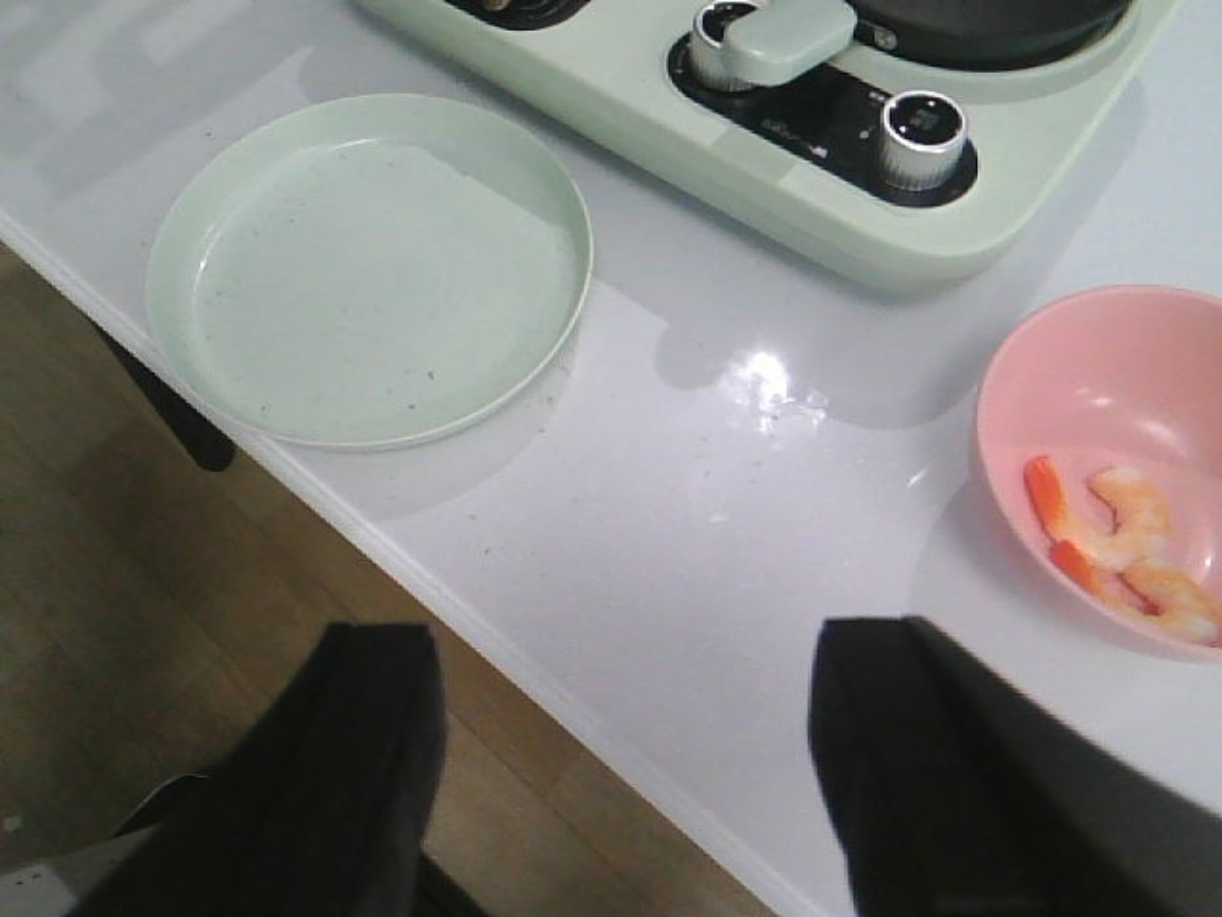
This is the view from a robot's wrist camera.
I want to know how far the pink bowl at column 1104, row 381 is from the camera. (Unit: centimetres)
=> around 35.5 cm
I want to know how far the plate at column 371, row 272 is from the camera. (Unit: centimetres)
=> around 41.3 cm
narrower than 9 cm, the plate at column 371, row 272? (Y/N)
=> N
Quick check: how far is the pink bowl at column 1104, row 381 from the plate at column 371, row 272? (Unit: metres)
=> around 0.299 m
